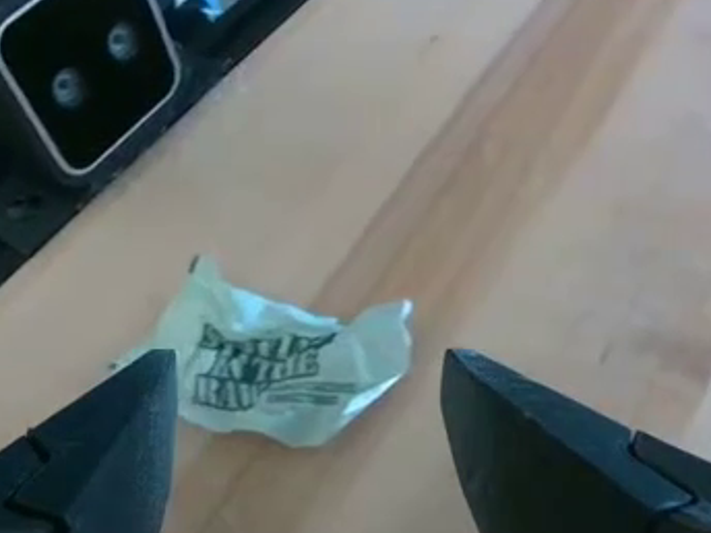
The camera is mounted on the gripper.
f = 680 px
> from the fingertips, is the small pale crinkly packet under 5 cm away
yep
